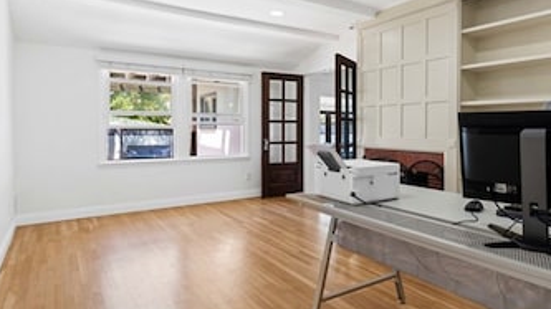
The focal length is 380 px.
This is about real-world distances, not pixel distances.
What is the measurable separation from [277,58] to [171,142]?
2.15m

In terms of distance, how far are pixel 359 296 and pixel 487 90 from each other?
233cm

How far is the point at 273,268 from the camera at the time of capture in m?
3.45

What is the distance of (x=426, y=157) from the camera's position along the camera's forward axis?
3.86m

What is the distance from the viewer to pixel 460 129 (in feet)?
5.11

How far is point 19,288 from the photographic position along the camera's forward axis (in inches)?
132

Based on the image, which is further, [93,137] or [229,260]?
[93,137]

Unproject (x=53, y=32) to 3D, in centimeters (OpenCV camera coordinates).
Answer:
(-262, -152, 507)

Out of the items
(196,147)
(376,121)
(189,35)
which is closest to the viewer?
(376,121)

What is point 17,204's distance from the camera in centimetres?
532

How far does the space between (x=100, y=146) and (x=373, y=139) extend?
12.3 ft

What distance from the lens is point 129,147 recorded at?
6.10 m

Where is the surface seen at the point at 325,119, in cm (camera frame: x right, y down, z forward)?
(111, -75, 796)

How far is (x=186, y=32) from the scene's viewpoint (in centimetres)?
526

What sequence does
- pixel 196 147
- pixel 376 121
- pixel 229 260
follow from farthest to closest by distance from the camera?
1. pixel 196 147
2. pixel 376 121
3. pixel 229 260

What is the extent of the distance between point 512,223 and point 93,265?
3.47m

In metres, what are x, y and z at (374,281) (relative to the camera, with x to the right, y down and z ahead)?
(0.65, 0.79, 2.43)

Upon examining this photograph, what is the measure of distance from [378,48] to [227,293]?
3.08 m

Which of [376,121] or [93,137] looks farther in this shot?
[93,137]

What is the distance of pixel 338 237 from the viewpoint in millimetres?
2406

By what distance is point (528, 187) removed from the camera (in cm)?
125

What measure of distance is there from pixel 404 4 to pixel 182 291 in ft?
11.5

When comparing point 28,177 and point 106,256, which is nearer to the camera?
point 106,256
